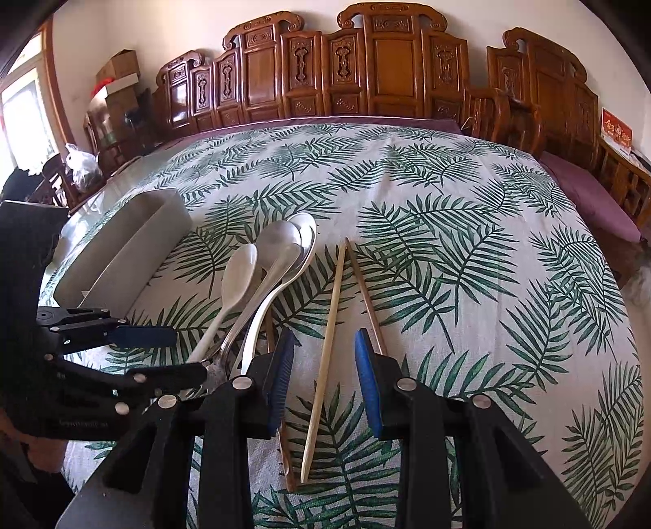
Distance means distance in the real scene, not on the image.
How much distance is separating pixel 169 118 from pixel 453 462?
213.1 centimetres

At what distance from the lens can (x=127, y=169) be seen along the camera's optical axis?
69.3cm

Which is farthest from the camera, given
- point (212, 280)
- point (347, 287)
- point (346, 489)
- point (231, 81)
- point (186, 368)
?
point (231, 81)

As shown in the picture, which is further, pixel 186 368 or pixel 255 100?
pixel 255 100

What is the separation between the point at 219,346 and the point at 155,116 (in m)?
2.123

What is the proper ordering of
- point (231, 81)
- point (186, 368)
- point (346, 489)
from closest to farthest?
point (346, 489) → point (186, 368) → point (231, 81)

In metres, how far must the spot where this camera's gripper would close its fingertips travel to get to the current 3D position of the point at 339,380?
0.039

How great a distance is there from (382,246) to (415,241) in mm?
34

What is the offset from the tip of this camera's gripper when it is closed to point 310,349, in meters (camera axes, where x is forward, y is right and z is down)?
(0.039, -0.010, 0.015)

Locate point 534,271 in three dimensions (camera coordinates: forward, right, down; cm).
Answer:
(18.5, 21.1, -0.3)

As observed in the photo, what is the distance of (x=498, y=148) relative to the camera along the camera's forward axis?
406 millimetres

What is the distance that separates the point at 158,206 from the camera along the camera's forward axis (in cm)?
29.8

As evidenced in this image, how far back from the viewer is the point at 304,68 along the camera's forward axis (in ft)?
3.077

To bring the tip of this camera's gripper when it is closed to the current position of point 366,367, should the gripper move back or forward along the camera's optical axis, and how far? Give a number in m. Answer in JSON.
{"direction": "back", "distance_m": 0.034}

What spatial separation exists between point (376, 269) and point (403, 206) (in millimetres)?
106

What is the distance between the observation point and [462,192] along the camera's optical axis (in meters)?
0.283

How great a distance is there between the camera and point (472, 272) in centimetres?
19.5

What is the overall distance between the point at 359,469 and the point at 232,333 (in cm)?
12.9

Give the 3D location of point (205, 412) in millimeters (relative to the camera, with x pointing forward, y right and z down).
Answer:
(68, -40, 46)

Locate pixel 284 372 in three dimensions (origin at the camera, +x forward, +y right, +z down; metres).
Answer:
(0.098, -0.017, 0.041)

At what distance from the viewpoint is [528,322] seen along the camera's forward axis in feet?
0.501

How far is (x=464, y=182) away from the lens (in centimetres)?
30.1

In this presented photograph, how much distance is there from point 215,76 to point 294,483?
176.9 cm

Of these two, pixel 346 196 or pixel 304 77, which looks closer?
pixel 346 196

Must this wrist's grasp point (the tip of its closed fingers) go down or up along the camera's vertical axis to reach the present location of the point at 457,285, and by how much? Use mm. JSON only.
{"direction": "up", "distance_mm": 28}

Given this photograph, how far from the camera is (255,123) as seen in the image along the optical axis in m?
1.127

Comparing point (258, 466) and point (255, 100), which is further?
point (255, 100)
